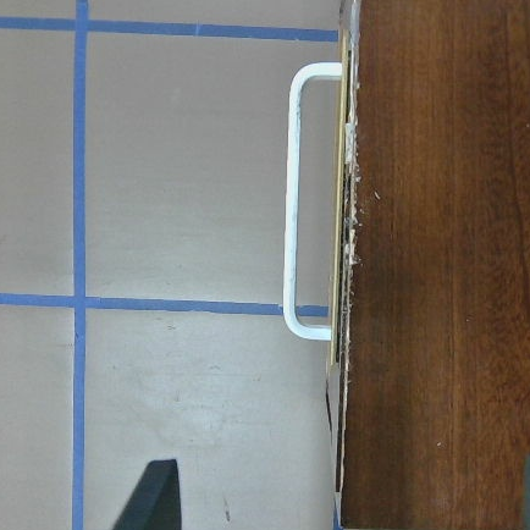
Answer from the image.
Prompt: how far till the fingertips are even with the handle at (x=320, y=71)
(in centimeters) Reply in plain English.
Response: The approach-axis offset between the TCP and the handle at (x=320, y=71) is 19.4 cm.

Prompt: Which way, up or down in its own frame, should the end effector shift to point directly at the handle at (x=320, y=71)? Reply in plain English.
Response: In the gripper frame, the vertical direction toward the handle at (x=320, y=71) is up.

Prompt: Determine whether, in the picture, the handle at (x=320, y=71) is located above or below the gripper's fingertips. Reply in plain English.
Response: The handle at (x=320, y=71) appears above the gripper's fingertips in the picture.

